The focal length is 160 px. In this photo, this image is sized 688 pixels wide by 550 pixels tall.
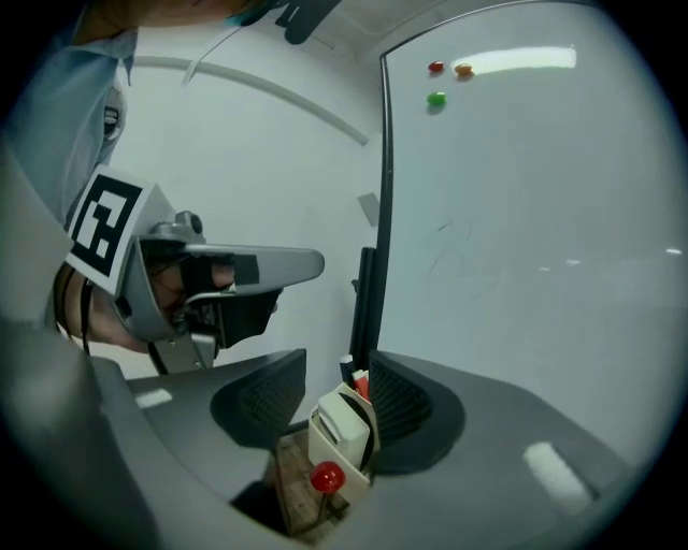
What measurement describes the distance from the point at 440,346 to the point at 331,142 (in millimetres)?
1187

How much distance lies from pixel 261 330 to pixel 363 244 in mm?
967

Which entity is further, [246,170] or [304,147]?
[304,147]

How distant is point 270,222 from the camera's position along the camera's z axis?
70.6cm

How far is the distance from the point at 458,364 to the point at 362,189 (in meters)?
1.090

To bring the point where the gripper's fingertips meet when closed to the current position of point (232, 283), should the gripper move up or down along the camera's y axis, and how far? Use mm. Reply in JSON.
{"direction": "up", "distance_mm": 46}

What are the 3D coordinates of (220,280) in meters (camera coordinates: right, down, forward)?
(-0.080, 0.005, 0.092)

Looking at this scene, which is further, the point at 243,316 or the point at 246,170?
the point at 246,170

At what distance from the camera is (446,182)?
0.484 ft

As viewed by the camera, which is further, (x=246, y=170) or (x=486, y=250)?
(x=246, y=170)

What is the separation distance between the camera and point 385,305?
19.6 cm

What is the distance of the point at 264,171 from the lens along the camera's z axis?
2.192 ft

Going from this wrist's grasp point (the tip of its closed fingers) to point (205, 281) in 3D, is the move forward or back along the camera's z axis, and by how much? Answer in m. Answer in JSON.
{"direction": "back", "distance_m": 0.019}

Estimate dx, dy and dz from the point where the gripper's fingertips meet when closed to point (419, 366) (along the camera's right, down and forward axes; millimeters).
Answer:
(50, -1, -29)

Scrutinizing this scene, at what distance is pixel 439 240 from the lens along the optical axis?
15.4 centimetres

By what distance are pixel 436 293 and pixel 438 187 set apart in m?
0.118

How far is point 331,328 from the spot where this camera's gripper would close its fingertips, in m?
0.872

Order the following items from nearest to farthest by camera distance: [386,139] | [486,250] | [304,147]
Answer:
[486,250], [386,139], [304,147]

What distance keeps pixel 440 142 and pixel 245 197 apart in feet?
2.486

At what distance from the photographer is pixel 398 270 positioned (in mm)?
188

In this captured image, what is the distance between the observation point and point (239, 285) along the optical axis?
0.093 meters

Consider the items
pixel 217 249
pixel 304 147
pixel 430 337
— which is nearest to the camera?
pixel 217 249

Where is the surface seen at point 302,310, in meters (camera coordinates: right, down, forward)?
(-0.209, 0.200, 0.821)

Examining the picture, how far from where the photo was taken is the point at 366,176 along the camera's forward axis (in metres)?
0.996

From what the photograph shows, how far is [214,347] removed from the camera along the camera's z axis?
94 mm

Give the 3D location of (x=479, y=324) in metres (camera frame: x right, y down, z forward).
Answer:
(0.125, 0.047, 0.118)

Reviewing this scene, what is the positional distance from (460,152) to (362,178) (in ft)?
3.354
